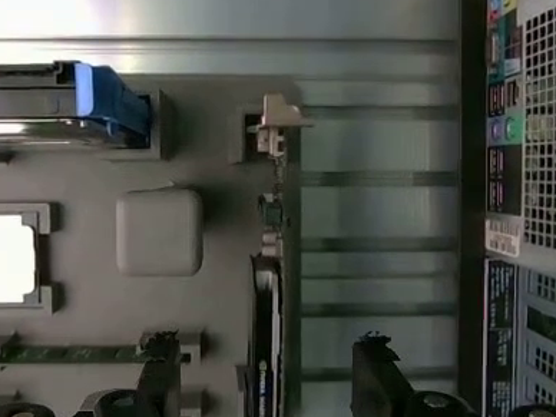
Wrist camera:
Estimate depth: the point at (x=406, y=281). 0.348 meters
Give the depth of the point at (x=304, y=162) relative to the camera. 0.339 meters
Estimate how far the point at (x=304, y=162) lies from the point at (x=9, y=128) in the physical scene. 0.192 meters
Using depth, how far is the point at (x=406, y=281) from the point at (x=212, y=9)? 0.200 meters
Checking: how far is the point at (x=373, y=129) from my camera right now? 0.340 meters
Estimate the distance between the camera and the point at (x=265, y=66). 0.332 meters
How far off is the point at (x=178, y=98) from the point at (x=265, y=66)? 0.055 meters
